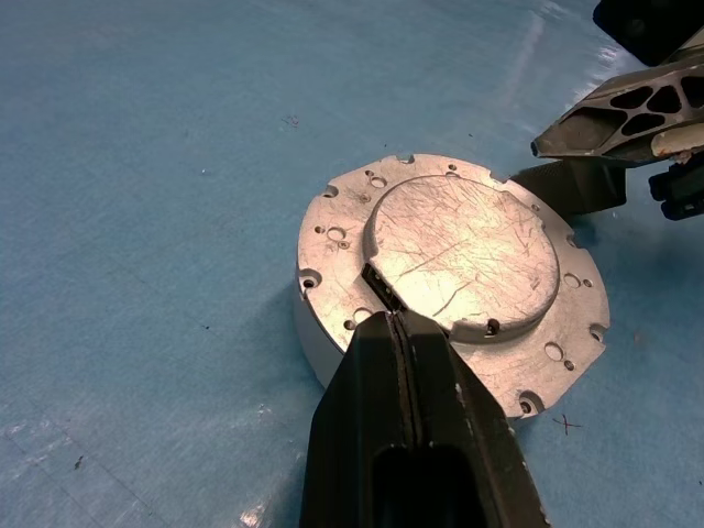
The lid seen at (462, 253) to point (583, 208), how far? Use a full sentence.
The real-world distance between the lid seen at (462, 253) and point (583, 208) is approximately 0.109m.
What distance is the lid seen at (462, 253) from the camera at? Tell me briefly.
The depth at the lid seen at (462, 253) is 0.118m.
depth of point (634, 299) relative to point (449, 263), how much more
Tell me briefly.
With point (449, 263) set to zero depth, point (634, 299) sits at 0.070m.
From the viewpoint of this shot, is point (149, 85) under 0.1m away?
no
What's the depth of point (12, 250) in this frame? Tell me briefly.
Point (12, 250) appears at a camera distance of 0.142m.
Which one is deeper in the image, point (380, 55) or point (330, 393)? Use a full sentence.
Between point (330, 393) and point (380, 55), the one lying at greater depth is point (380, 55).
